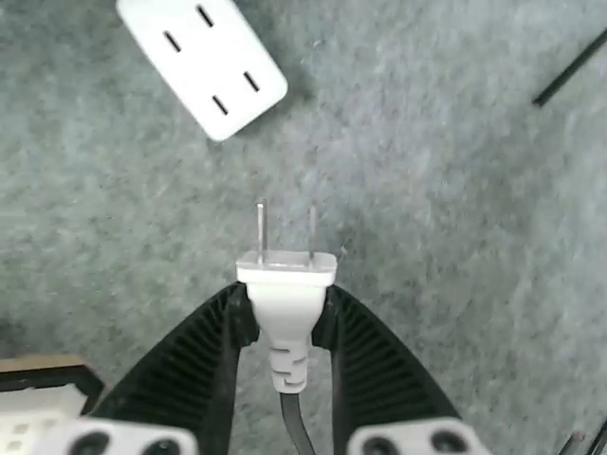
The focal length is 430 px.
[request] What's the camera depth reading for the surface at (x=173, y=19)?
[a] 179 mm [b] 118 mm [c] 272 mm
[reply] b
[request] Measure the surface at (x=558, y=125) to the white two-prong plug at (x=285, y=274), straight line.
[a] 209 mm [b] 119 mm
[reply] b
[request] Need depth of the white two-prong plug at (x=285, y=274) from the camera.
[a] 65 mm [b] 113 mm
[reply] b
